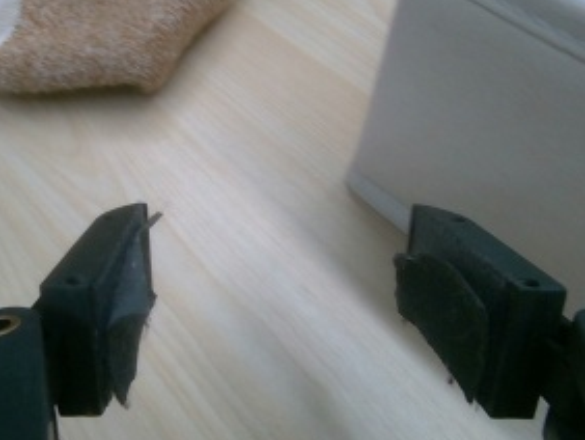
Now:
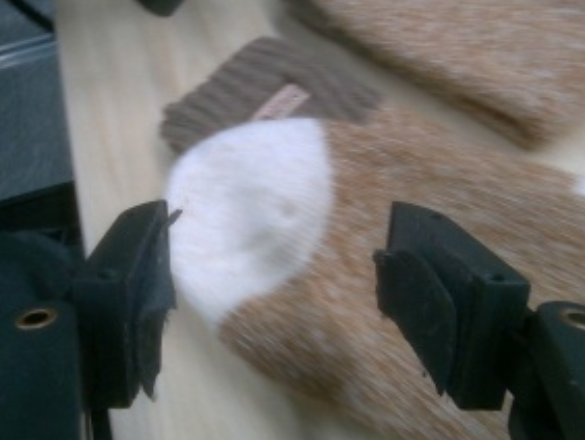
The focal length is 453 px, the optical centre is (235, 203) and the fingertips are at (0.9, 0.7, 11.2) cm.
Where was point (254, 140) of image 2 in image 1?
out of view
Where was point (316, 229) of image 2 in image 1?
[11, 9]
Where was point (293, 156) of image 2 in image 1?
out of view
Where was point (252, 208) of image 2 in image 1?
out of view
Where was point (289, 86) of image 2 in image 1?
out of view
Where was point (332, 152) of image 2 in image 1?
out of view
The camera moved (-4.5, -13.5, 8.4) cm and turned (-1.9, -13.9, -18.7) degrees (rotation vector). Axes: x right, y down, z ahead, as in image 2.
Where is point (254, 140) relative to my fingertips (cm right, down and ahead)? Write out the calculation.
Match in image 1: out of view, so can't triangulate
Depth ≈ 16.4 cm
Right of the camera = (x - centre x) × depth / focal length = (254 - 235) × 16.4 / 453 = 0.7 cm
Down from the camera = (y - centre y) × depth / focal length = (140 - 203) × 16.4 / 453 = -2.3 cm
Offset = (right, down, depth) - fingertips = (0.7, -2.3, 16.4) - (0.9, 0.7, 11.2) = (-0.2, -3.0, 5.2) cm
Between the fingers? no
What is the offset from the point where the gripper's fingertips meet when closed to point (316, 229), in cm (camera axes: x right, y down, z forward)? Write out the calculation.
Match in image 1: (11, 9)
Lens distortion: small
Corrected for the turn = (11, 9) rotated by (1.9, 13.9, 18.7) degrees = (201, -37)
Shift in y = -37 - 229 = -266 px
Pixels from centre = -37 - 203 = -240 px
Depth = (focal length × move down - pixels from centre × move ahead) / shift = (453 × (-13.5) - (-240) × 8.4) / (-266) = (-6115.5 - (-2016)) / (-266) = -4099.5 / (-266) = 15.4 cm
Right of the camera = (x - centre x) × depth / focal length = (316 - 235) × 15.4 / 453 = 2.8 cm
Down from the camera = (y - centre y) × depth / focal length = (229 - 203) × 15.4 / 453 = 0.9 cm
Offset = (right, down, depth) - fingertips = (2.8, 0.9, 15.4) - (0.9, 0.7, 11.2) = (1.9, 0.2, 4.2) cm
Between the fingers? no
